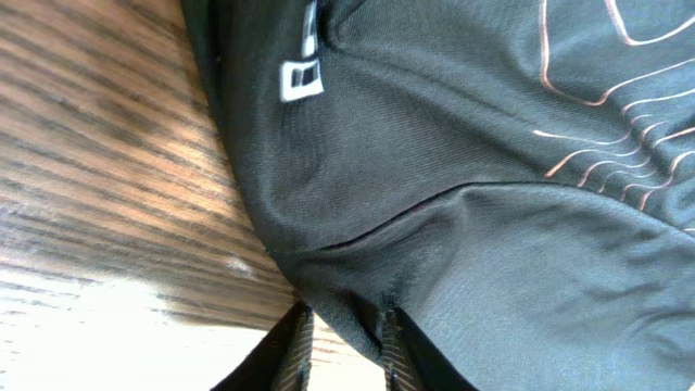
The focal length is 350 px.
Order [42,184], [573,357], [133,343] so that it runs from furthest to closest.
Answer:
[573,357] > [133,343] > [42,184]

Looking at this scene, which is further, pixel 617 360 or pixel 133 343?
pixel 617 360

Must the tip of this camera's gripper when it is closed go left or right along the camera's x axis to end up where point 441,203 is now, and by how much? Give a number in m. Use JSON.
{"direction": "right", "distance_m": 0.026}

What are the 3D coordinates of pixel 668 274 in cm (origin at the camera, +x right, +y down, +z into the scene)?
(14.5, 3.5, 15.8)

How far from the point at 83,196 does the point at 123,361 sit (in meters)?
0.044

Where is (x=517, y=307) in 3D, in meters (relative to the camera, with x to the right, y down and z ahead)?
(0.064, 0.042, 0.132)

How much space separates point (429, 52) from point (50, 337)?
10.1 centimetres

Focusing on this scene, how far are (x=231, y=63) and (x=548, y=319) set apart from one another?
150 millimetres

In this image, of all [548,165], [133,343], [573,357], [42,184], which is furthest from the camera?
[573,357]

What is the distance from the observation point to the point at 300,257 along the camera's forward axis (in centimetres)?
8.7

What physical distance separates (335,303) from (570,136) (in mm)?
84

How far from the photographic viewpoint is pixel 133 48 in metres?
0.057

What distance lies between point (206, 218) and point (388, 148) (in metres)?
0.044

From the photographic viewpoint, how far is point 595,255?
136 mm

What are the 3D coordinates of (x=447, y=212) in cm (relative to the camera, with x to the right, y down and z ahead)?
(2.7, 0.4, 9.8)

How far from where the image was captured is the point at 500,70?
0.085 m

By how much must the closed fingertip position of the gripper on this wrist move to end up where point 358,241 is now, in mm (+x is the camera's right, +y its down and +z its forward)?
(4, -22, -5)

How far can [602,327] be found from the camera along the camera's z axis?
161 millimetres

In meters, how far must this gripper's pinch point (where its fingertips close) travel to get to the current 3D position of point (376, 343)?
0.019

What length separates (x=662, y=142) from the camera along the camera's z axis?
0.390 feet

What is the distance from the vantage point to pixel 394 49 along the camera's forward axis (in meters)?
0.072

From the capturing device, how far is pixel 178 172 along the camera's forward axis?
0.224 ft

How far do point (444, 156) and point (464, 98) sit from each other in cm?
1.5

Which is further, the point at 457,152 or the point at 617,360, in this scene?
the point at 617,360

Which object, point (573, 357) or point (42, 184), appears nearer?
point (42, 184)

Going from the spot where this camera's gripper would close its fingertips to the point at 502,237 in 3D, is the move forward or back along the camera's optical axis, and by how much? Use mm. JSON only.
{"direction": "forward", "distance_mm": 18}

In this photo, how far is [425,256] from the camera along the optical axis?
0.334 feet
